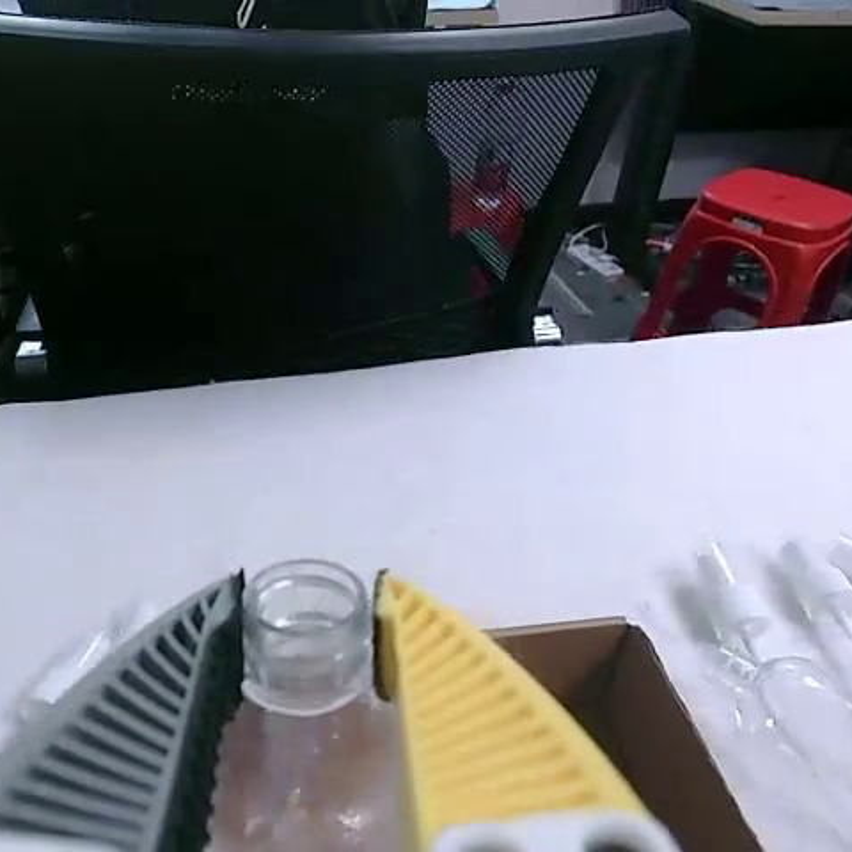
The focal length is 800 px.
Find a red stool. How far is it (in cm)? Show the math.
Location: (755, 249)
Edge pixels: (675, 238), (829, 302)
Size in the image = sqrt((829 - 675)^2 + (302 - 238)^2) = 167 px
Actual size ≈ 33.1 cm
Depth = focal length * actual size / size in the image = 800 * 33.1 / 167 = 158.6 cm
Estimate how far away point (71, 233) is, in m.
0.580
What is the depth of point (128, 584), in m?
0.383
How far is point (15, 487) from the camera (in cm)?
43.8
